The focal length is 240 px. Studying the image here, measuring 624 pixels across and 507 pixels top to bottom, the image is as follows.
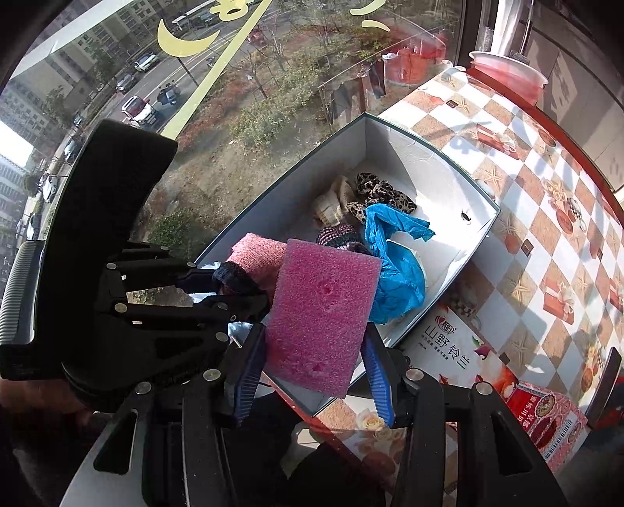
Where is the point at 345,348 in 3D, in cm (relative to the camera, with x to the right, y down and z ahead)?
(1.4, 3.6, 10.2)

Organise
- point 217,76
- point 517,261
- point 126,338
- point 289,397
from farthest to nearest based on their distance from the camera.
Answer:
1. point 517,261
2. point 217,76
3. point 289,397
4. point 126,338

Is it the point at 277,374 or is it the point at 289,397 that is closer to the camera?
the point at 277,374

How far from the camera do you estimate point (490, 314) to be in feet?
0.846

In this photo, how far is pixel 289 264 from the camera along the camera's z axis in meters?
0.114

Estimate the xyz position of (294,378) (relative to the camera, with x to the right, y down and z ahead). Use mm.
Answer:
(-9, 53, 106)

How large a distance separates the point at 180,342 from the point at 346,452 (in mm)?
285

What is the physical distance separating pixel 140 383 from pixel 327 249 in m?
0.099

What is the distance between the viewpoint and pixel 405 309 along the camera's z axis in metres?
0.212

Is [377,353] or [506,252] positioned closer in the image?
[377,353]

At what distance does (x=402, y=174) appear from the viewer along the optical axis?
0.309 m

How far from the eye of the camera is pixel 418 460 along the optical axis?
0.134 feet

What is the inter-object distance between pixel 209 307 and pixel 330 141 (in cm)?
22.6

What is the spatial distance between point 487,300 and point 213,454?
1.117 feet

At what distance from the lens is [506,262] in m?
0.267

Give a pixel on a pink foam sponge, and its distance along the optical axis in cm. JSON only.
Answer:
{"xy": [324, 308], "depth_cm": 10.6}

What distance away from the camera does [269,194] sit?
0.254 meters

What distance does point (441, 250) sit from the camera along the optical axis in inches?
11.43
